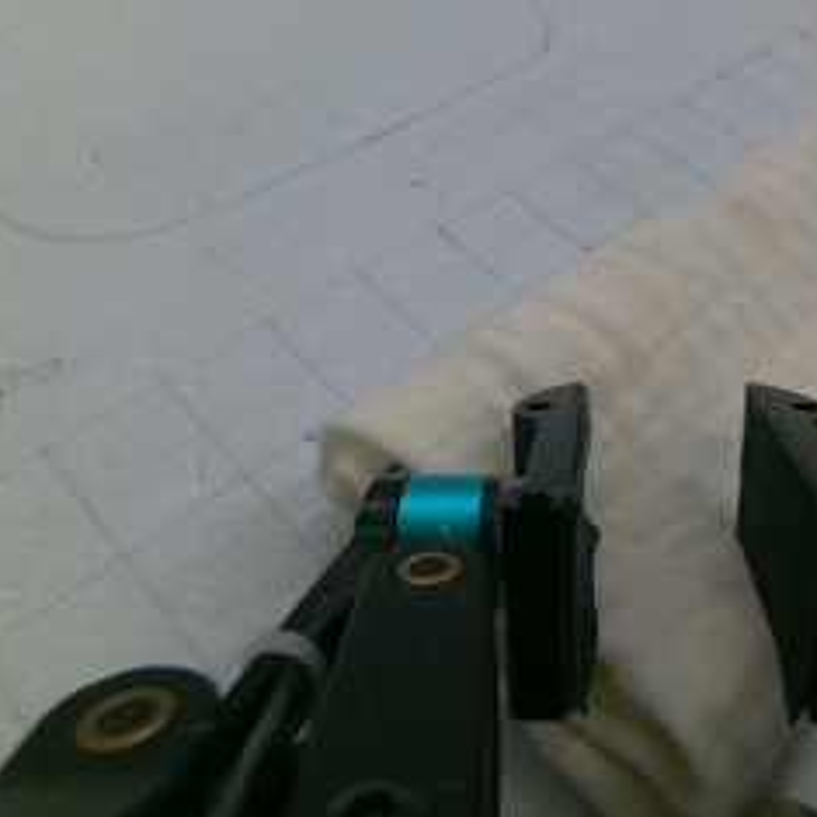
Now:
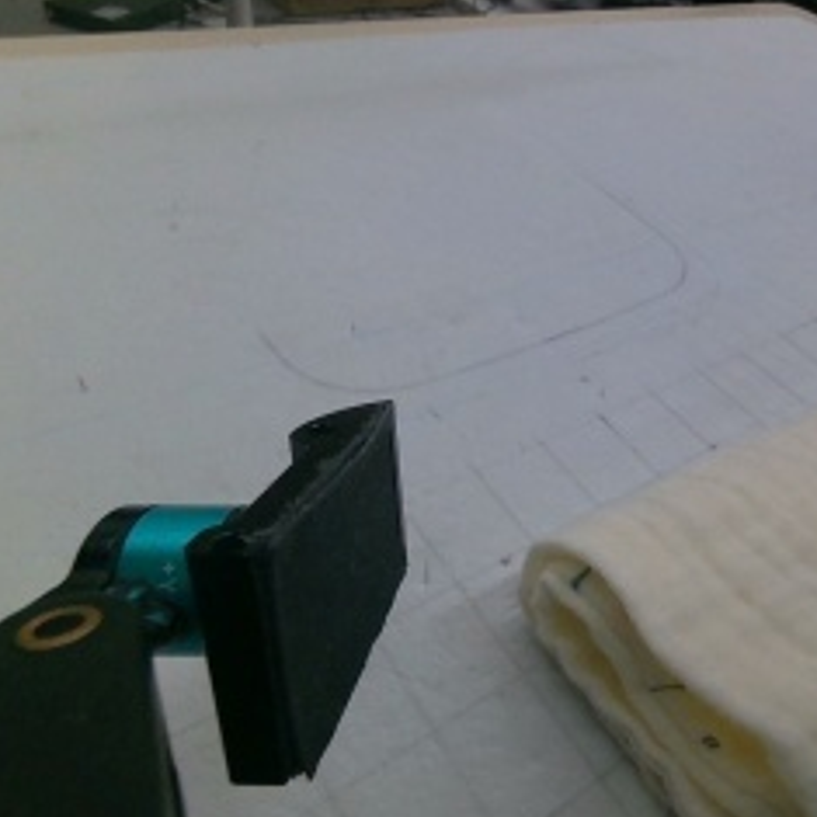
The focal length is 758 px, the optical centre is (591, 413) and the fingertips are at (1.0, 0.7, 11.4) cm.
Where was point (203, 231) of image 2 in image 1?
out of view
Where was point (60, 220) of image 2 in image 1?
out of view
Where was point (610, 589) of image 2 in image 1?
[417, 474]
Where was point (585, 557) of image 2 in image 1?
[385, 441]
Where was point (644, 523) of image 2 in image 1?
[468, 380]
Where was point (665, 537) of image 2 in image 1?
[491, 396]
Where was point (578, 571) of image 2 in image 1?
[384, 457]
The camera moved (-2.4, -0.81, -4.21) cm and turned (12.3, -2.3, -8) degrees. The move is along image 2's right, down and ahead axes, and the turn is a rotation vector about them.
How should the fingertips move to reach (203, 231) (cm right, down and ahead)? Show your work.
Match in image 1: out of view, so can't triangulate
Depth by eye ≈ 22.9 cm
Right of the camera = (x - centre x) × depth / focal length = (203 - 591) × 22.9 / 758 = -11.7 cm
Down from the camera = (y - centre y) × depth / focal length = (231 - 413) × 22.9 / 758 = -5.5 cm
From the fingertips = (right, down, depth) - fingertips = (-11.7, -5.5, 22.9) - (1.0, 0.7, 11.4) = (-12.7, -6.2, 11.5) cm
Is that point where the fingertips would close? no
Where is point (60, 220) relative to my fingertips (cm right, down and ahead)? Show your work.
Match in image 1: out of view, so can't triangulate
Depth by eye ≈ 22.0 cm
Right of the camera ≈ -15.6 cm
Down from the camera ≈ -5.7 cm
From the fingertips = (right, down, depth) - fingertips = (-15.6, -5.7, 22.0) - (1.0, 0.7, 11.4) = (-16.6, -6.4, 10.6) cm
Is that point where the fingertips would close? no
